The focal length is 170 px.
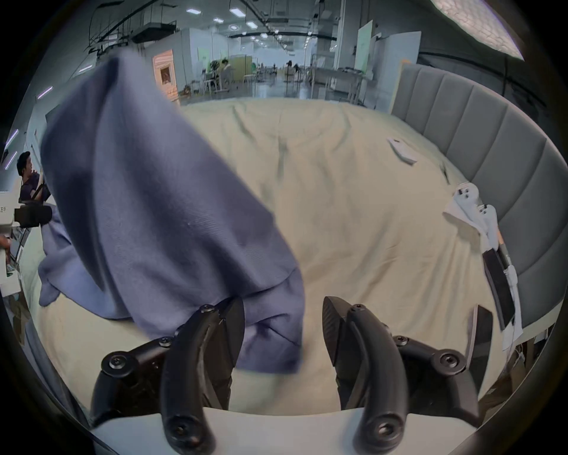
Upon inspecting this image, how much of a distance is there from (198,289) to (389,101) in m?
3.24

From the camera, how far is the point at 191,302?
0.12 meters

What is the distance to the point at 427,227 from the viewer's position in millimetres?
210

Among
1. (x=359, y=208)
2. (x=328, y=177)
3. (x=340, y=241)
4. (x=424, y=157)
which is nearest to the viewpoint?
(x=340, y=241)

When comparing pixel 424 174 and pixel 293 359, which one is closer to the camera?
pixel 293 359

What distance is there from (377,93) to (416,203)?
351.2 cm

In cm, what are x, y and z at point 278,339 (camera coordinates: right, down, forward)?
(-0.5, 10.0, 12.9)

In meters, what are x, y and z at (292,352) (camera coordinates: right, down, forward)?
(0.007, 0.106, 0.118)

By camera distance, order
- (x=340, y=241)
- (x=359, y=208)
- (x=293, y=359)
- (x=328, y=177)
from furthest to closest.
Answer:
(x=328, y=177) → (x=359, y=208) → (x=340, y=241) → (x=293, y=359)

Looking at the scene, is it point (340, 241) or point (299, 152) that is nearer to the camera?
point (340, 241)

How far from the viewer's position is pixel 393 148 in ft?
1.23

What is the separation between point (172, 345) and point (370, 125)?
70.5 cm

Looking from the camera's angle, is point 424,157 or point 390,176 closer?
point 390,176

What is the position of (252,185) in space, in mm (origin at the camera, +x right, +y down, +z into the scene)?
(-48, -63, 245)

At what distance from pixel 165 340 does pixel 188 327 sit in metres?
0.01

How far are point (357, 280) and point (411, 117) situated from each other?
2.803 ft

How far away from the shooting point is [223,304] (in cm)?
9.7

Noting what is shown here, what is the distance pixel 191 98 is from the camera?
3.57 meters

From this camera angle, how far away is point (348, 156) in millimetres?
316

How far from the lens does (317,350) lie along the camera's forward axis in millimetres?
119

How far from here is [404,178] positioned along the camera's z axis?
0.29 metres

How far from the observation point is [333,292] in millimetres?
153

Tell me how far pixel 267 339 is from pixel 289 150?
316 millimetres
